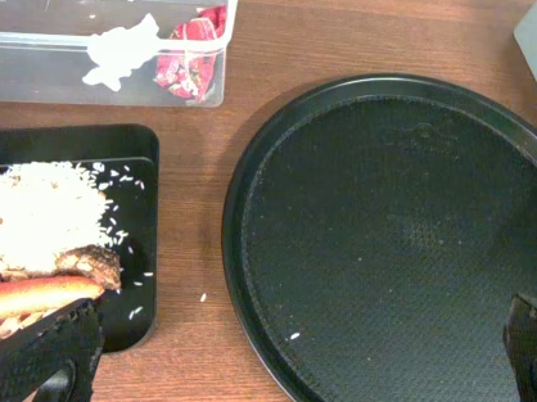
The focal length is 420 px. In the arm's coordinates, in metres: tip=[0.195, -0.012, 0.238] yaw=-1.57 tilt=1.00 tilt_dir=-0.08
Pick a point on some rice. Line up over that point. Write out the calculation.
Rice: at (32, 211)
Spot straight below the gripper: (262, 389)
Gap right in the image ≈ -0.197 m
Gap up in the image ≈ 0.126 m
Image right, in the arm's axes = (cos(yaw), sin(yaw)) = (cos(-1.57), sin(-1.57)) = (0.001, -1.000)
Image up, in the arm's axes = (-sin(yaw), cos(yaw)) = (1.000, 0.001)
Move = gap right × image right + gap up × image up = -0.197 × (0.001, -1.000) + 0.126 × (1.000, 0.001) = (0.126, 0.197) m
New position = tip + move = (0.195, -0.012) + (0.126, 0.197) = (0.321, 0.185) m
Length of the move = √(0.126² + 0.197²) = 0.234 m
Already lined up (within 0.02 m)? 0.234 ≥ 0.02, so no
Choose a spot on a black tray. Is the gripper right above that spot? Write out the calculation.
Black tray: at (413, 211)
Spot straight below the gripper: (262, 389)
Gap right in the image ≈ 0.134 m
Gap up in the image ≈ 0.153 m
Image right, in the arm's axes = (cos(yaw), sin(yaw)) = (cos(-1.57), sin(-1.57)) = (0.001, -1.000)
Image up, in the arm's axes = (-sin(yaw), cos(yaw)) = (1.000, 0.001)
Move = gap right × image right + gap up × image up = 0.134 × (0.001, -1.000) + 0.153 × (1.000, 0.001) = (0.153, -0.134) m
New position = tip + move = (0.195, -0.012) + (0.153, -0.134) = (0.348, -0.146) m
Length of the move = √(0.153² + (-0.134)²) = 0.203 m
Lined up (within 0.02 m)? 0.203 ≥ 0.02, so no
